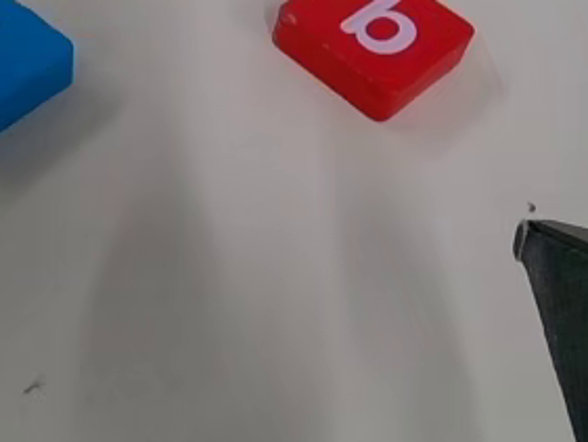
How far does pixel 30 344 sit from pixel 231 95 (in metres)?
0.06

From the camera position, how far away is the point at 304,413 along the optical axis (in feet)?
0.42

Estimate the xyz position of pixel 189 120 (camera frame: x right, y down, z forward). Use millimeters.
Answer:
(-20, -19, 156)

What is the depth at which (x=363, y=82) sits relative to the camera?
162 millimetres

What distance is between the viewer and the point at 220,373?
0.13 m

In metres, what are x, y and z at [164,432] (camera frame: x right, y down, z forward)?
(-0.019, 0.031, 0.122)

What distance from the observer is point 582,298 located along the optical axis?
9.3 centimetres

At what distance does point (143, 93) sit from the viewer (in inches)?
6.18

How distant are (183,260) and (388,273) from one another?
36 mm

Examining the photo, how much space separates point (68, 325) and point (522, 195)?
0.295 ft

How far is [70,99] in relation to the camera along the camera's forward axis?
15.2 cm

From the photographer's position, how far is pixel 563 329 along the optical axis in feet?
0.33

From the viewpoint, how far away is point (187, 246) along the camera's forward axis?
141 mm

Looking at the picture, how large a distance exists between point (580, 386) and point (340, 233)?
0.201ft

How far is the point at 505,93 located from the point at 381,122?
31 mm

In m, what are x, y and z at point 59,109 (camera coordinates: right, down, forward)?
(-0.044, -0.021, 0.150)

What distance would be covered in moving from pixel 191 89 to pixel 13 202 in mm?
43

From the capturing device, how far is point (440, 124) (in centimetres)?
17.0
